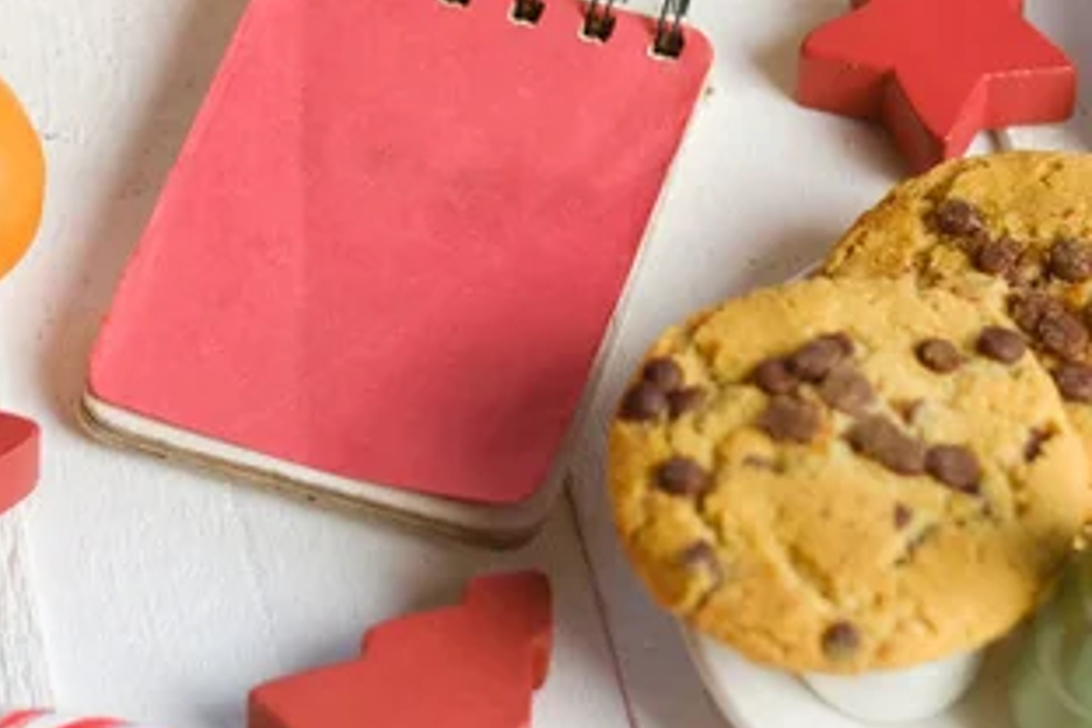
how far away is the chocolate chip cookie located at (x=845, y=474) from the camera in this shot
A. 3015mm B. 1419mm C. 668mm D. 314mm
C.

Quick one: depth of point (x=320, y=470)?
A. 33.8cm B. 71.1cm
B.

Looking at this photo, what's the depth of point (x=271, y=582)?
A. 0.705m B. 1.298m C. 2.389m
A.

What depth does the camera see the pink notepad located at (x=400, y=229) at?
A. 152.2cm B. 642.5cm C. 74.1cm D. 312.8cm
C.

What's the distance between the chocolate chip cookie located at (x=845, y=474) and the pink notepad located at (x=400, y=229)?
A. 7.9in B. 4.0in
B.

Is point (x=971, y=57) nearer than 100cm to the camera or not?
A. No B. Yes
B.

